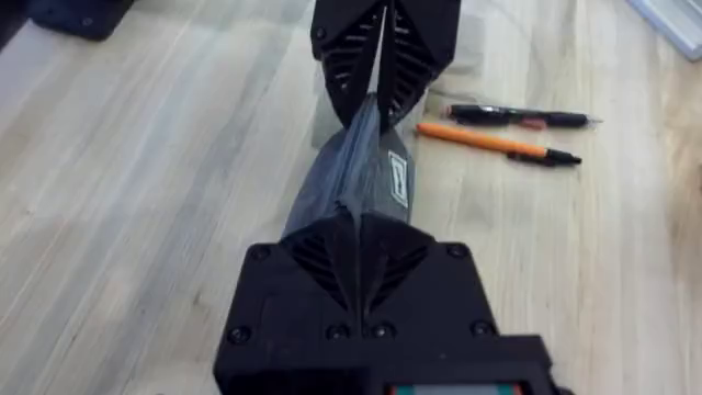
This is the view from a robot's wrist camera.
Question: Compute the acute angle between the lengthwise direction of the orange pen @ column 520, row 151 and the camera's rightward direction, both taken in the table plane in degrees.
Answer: 12

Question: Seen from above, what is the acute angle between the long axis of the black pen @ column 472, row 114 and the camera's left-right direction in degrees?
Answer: 2

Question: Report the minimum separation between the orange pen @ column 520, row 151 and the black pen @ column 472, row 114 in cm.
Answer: 1.1

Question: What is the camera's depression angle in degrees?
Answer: 66

